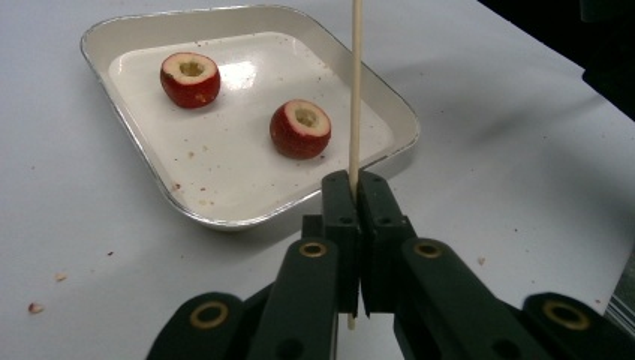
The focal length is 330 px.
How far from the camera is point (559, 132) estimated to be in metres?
0.274

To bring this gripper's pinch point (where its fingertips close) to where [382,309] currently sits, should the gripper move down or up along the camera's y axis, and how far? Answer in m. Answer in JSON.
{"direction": "down", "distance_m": 0.022}

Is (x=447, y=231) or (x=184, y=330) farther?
(x=447, y=231)

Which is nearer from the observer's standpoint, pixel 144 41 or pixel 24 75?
pixel 24 75

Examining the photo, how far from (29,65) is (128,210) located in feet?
0.349

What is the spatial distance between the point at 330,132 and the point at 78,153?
11.7cm

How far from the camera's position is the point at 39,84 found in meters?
0.162

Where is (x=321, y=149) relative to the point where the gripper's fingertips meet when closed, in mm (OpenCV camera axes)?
(-8, -23, 54)

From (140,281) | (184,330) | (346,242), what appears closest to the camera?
(184,330)

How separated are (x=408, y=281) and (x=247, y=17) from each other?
223 millimetres

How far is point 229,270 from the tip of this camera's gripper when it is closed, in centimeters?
5.7

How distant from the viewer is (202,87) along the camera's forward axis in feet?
0.542

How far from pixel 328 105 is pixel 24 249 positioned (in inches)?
6.41

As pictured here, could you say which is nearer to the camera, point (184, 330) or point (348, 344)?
point (184, 330)

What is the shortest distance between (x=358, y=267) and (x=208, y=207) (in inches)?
3.44

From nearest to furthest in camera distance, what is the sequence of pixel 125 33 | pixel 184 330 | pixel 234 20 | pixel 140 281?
pixel 184 330
pixel 140 281
pixel 125 33
pixel 234 20

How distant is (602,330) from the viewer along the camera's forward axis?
5.0cm

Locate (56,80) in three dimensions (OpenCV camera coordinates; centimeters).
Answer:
(-13.6, -5.2, 16.7)

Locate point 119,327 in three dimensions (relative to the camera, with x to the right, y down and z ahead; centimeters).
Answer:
(-6.8, 5.0, 11.0)

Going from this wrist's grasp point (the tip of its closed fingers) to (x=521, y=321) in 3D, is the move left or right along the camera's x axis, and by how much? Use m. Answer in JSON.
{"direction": "right", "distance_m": 0.025}

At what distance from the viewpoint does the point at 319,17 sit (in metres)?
0.287

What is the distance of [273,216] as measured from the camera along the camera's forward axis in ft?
0.431

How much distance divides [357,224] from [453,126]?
0.191m

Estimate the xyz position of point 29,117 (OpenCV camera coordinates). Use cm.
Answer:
(-13.4, -2.9, 15.0)

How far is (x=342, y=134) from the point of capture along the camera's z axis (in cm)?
19.6

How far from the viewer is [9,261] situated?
0.113 metres

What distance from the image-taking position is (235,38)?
0.227 meters
